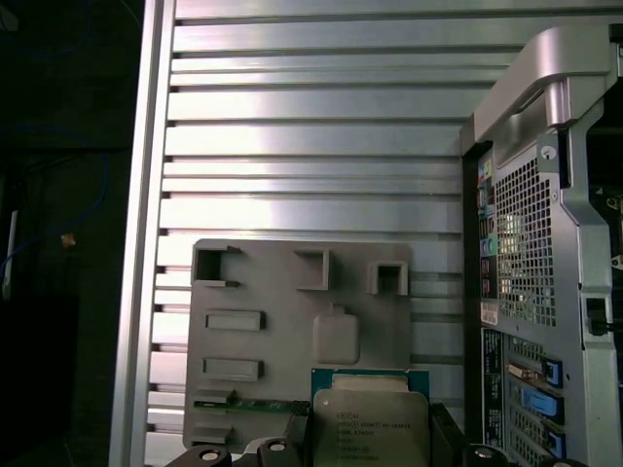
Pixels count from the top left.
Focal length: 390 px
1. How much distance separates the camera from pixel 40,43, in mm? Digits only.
1355
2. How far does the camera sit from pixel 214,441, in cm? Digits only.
35.1
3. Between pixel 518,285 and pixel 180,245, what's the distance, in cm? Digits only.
31.3
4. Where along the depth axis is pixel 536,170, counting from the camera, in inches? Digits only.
10.0
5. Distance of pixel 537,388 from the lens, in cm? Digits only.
24.6
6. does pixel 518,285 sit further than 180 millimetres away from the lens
yes
